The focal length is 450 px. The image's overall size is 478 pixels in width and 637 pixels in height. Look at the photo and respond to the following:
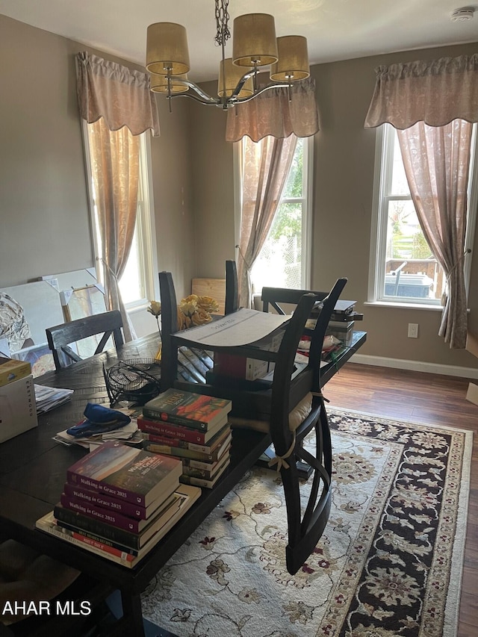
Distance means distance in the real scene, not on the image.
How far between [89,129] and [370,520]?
3.07 m

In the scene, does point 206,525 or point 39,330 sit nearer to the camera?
point 206,525

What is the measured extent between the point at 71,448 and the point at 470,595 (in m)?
1.50

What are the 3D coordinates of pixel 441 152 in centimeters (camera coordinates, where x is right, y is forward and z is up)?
(151, 339, 124)

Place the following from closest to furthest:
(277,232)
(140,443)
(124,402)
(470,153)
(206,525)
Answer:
(140,443) → (124,402) → (206,525) → (470,153) → (277,232)

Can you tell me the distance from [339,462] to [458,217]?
83.9 inches

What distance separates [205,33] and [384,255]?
217 cm

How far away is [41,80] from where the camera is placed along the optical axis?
2.88 metres

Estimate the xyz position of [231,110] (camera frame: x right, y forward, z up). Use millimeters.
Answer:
(-70, 4047, 1864)

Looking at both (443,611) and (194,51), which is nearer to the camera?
(443,611)

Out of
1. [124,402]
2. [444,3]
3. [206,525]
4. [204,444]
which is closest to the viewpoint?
[204,444]

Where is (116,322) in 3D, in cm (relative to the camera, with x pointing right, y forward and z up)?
(-66, 243, -2)

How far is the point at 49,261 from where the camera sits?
10.1ft

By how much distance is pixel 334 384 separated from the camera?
3646mm

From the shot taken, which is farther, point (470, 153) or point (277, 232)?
point (277, 232)

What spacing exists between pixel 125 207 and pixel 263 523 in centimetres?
256

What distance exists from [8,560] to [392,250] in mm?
3499

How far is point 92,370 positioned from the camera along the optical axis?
6.29 feet

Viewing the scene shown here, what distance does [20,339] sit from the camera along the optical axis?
2742 millimetres

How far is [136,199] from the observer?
3.59m

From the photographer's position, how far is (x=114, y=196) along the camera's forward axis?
3.41 meters

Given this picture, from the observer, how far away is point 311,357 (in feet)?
4.93

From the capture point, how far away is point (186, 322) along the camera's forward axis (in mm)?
1904
